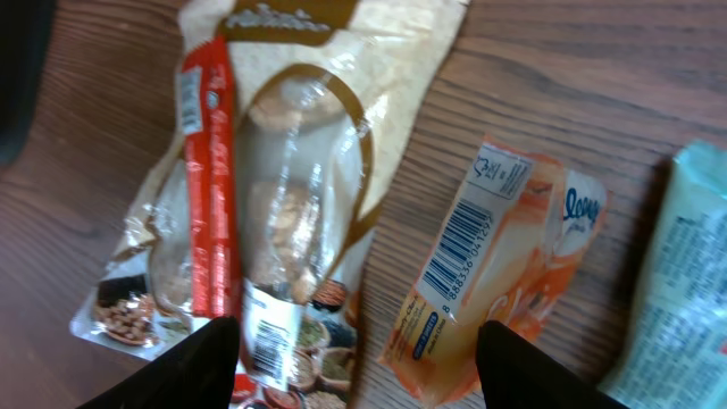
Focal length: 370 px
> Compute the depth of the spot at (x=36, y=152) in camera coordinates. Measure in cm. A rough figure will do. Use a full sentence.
The spot at (x=36, y=152) lies at roughly 29 centimetres from the camera.
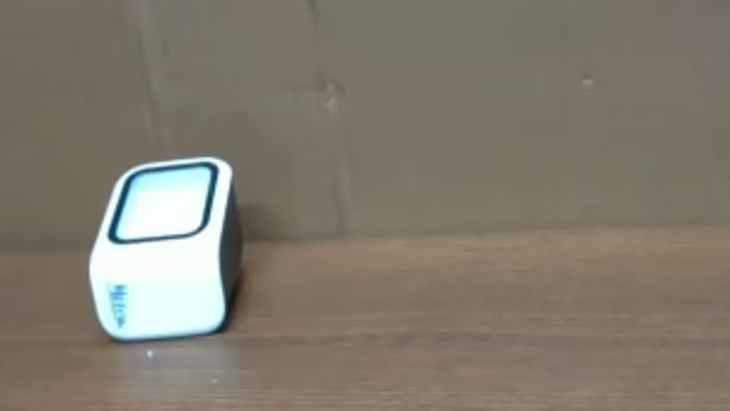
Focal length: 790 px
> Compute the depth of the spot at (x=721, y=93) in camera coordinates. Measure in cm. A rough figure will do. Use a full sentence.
The spot at (x=721, y=93) lies at roughly 56 centimetres from the camera.
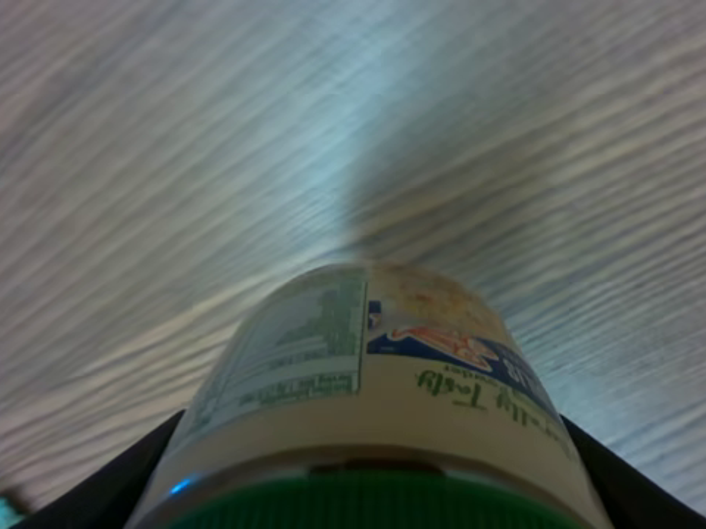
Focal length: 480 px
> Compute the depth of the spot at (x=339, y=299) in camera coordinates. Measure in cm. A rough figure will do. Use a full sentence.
The spot at (x=339, y=299) lies at roughly 9 centimetres from the camera.
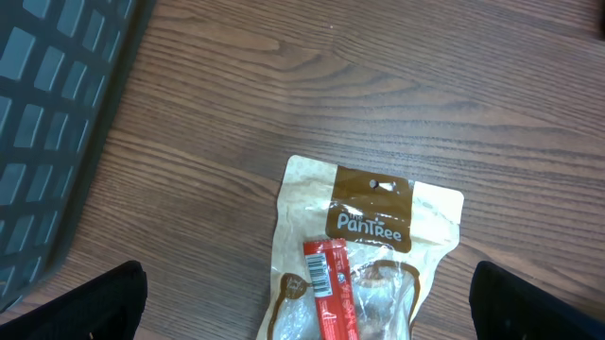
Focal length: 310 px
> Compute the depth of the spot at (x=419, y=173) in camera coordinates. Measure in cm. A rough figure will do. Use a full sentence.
The spot at (x=419, y=173) lies at roughly 27 centimetres from the camera.
